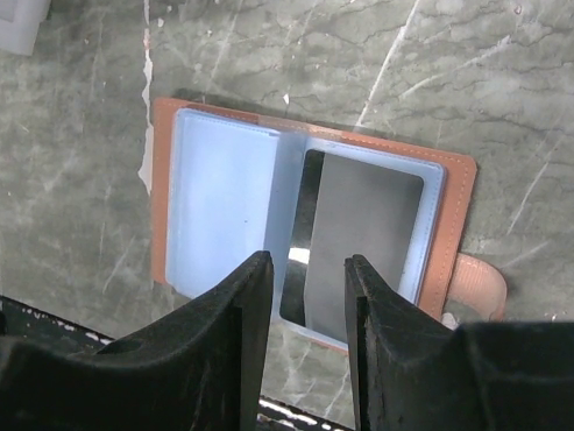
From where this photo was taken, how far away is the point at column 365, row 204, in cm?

19.4 centimetres

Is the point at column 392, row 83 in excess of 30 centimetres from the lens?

No

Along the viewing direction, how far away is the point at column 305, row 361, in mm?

240 millimetres

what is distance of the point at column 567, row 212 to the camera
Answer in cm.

16.7 centimetres

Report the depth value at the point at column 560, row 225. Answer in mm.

170 millimetres

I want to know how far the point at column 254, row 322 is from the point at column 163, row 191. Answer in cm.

15.1 centimetres

